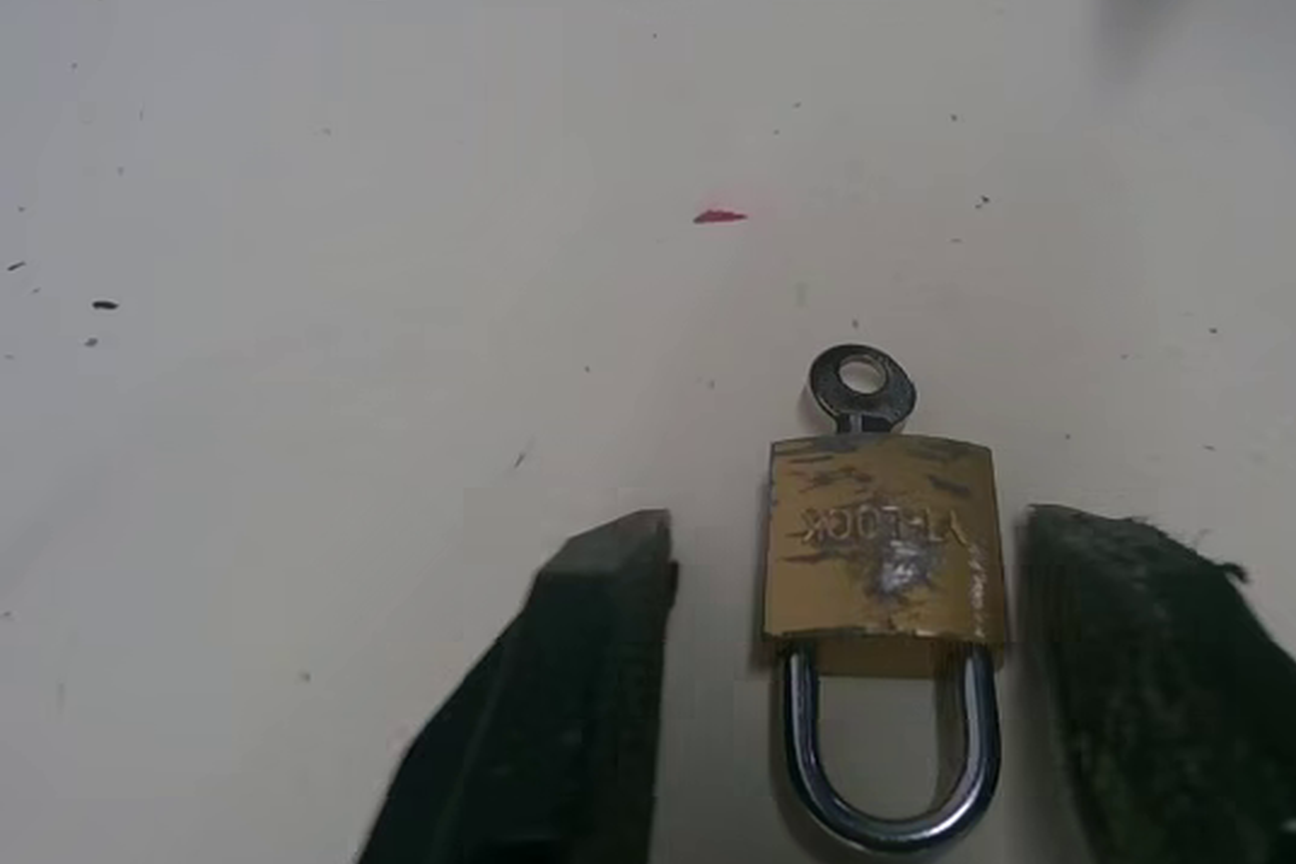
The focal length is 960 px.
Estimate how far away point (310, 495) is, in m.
0.109
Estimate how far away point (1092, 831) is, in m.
0.087
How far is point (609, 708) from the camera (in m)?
0.069
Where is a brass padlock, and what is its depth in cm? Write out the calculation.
Pixel: (882, 520)
Opposite edges: (763, 599), (1005, 599)
Size in the image = 1005 - 763 = 242 px
Actual size: about 2.3 cm
Depth = focal length * actual size / size in the image = 960 * 2.3 / 242 = 9.1 cm
